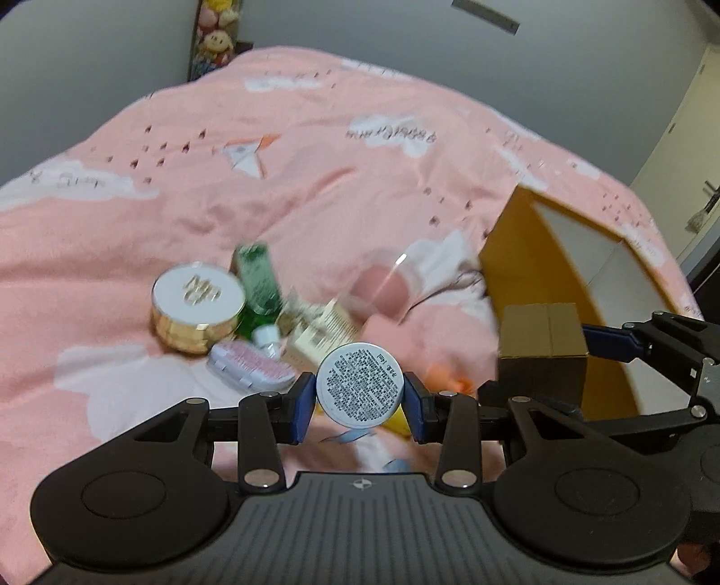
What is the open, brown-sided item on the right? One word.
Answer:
Box
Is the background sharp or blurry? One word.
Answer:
Blurry
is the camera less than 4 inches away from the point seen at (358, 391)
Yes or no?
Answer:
No.
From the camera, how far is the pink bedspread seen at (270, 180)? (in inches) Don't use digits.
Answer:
Fifteen inches.
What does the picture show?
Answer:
A black gripper holds a small round object over a pink patterned bedspread with a pile of small items and an open box on it.
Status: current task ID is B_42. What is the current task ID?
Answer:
The current task ID is B_42.
